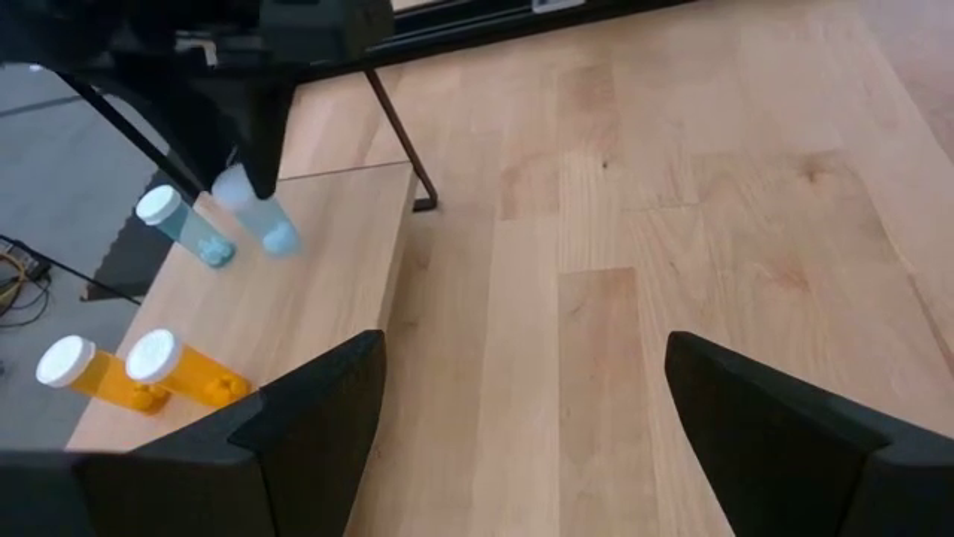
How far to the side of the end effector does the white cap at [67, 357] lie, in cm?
Approximately 22.1 cm to the left.
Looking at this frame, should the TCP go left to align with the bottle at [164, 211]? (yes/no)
yes
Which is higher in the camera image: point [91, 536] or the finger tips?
In the camera image, the finger tips appear higher than point [91, 536].
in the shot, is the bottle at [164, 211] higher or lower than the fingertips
The bottle at [164, 211] is higher in the shot.
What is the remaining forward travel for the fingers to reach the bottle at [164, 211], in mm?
Approx. 195 mm.
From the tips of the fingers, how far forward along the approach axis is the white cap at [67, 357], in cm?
About 11.7 cm.
